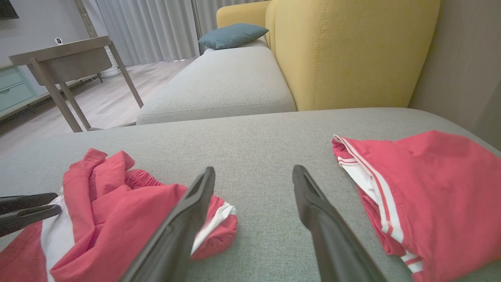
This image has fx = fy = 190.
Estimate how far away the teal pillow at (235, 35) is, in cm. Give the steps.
Real span ≈ 53.0 cm
Endpoints: (203, 44), (264, 27)
Span in pixels = sqrt((264 - 203)^2 + (44 - 27)^2) = 63 px
Distance from the camera = focal length * real span / span in pixels = 190 * 53.0 / 63 = 159.8 cm
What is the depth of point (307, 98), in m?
0.58
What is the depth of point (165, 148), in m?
0.35
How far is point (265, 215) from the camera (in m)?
0.22
